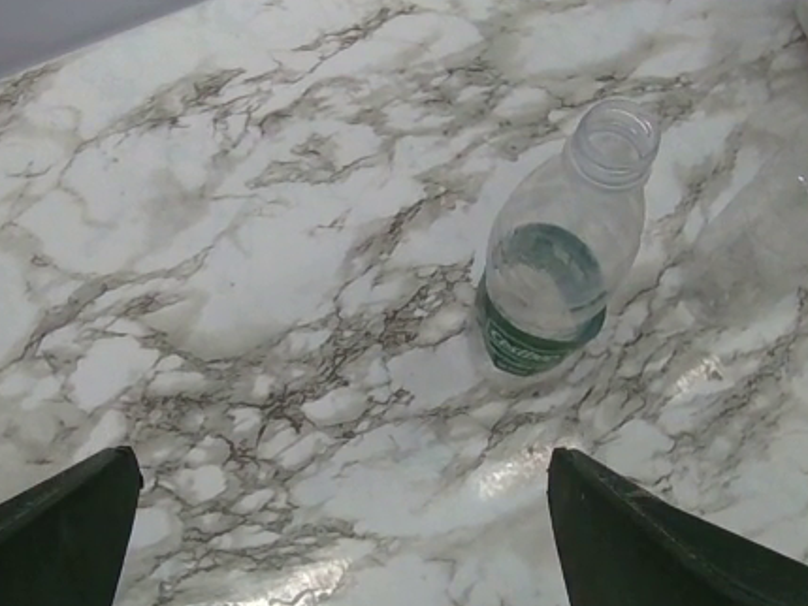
1. For someone facing the lens head-on, which arm, left or right, would have to reach across their body to touch the bottle at [564, 241]?
right
2. Rotate the picture 90 degrees clockwise: which edge, bottom or top, is the bottle at [564, 241] now closer to?
bottom
